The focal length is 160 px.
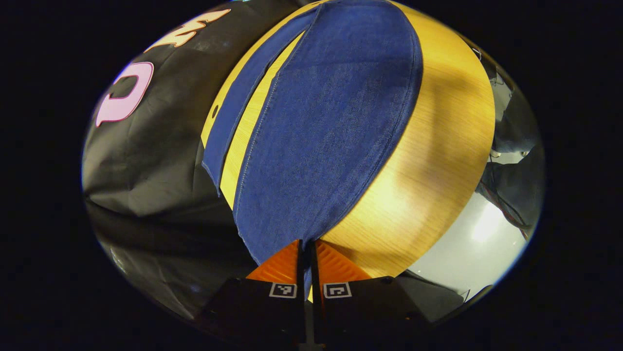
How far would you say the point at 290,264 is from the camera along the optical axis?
0.302ft

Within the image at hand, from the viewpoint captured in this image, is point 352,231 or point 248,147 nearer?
point 352,231

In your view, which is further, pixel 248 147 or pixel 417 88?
pixel 248 147

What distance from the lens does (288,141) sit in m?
0.172

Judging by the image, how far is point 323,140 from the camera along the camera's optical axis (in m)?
0.139

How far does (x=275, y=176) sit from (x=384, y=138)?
131 millimetres

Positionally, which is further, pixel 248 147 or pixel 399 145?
pixel 248 147

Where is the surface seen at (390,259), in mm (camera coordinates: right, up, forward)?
(62, -72, 94)

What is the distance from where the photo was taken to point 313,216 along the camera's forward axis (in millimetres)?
142

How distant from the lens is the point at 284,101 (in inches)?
7.28

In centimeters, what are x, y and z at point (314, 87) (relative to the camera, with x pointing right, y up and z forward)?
(0.4, 11.6, 15.0)

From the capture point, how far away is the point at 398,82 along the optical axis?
0.086 meters

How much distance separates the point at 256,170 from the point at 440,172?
0.215 m

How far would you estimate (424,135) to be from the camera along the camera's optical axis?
0.082m

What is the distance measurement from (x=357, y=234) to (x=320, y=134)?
106 mm

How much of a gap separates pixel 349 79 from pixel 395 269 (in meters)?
0.194

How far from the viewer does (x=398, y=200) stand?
0.096 metres
